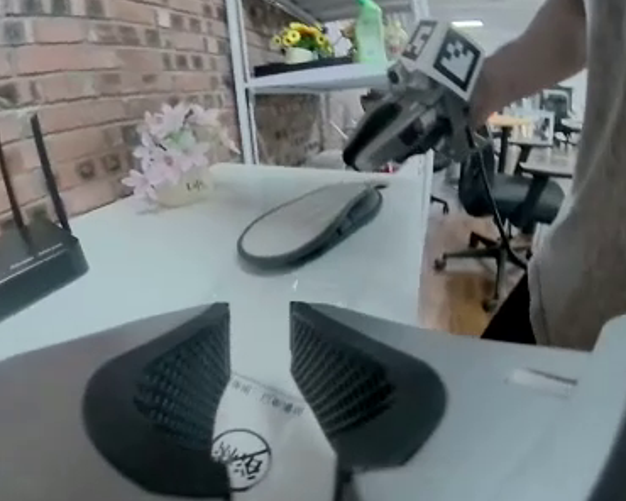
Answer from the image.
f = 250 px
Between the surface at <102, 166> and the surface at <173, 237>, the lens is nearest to the surface at <173, 237>.
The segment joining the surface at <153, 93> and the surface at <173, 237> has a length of 0.426m.
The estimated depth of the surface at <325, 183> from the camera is 0.555m.
